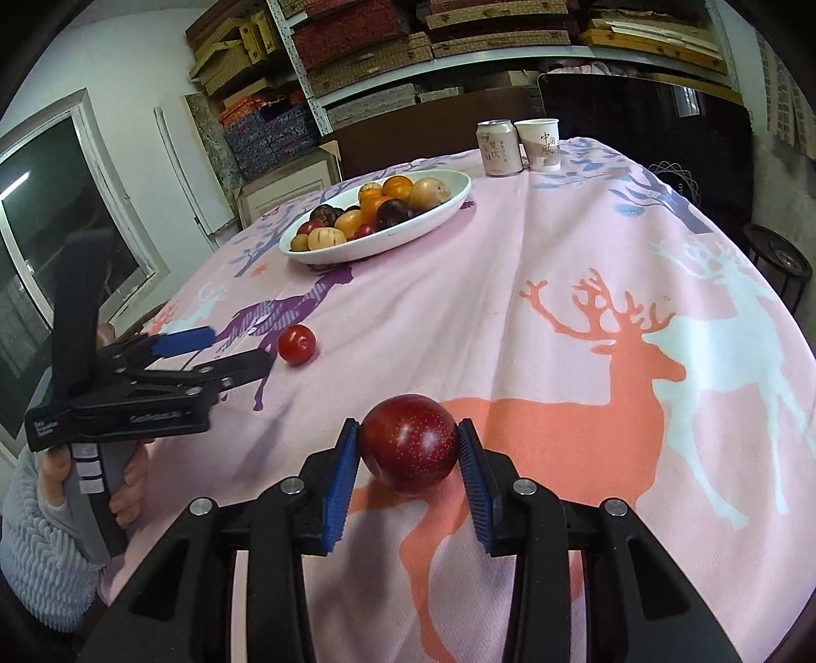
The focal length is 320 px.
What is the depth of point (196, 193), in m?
1.160
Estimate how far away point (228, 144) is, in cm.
124.7
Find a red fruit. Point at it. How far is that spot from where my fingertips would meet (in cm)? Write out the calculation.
Where the fingertips would meet: at (412, 435), depth ≈ 12.9 cm
Red fruit: at (409, 445), depth ≈ 10.2 cm
Ahead = object depth − fingertip depth = 10.2 − 12.9 = -2.7 cm
Right of the fingertips ≈ -0.1 cm
Down from the fingertips ≈ -0.4 cm
Total distance = √(ahead² + right² + down²) = √((-2.7)² + (-0.1)² + (-0.4)²) = 2.7 cm
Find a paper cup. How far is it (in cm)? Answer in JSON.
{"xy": [539, 134], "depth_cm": 35.8}
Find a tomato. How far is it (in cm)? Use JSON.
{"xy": [296, 341], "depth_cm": 21.9}
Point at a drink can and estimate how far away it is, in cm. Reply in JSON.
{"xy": [497, 136], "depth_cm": 37.9}
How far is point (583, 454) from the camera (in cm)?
12.1
